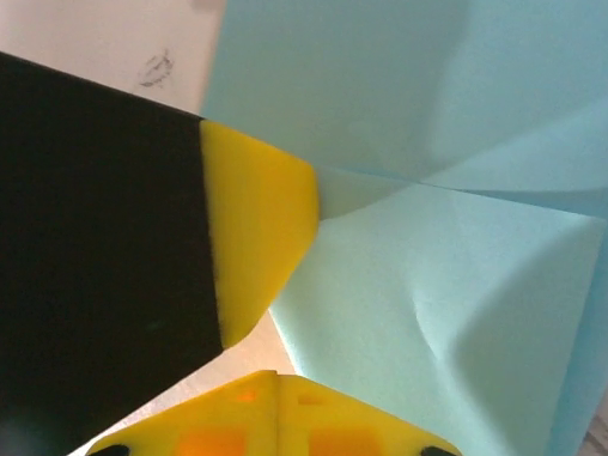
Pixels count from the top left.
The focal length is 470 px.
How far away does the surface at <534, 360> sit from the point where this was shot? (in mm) 84
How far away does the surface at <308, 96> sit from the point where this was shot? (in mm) 103
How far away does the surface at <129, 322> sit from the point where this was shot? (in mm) 63
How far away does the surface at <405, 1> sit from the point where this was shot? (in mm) 91
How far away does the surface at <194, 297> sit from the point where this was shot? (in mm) 68
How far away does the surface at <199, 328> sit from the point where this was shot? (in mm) 69
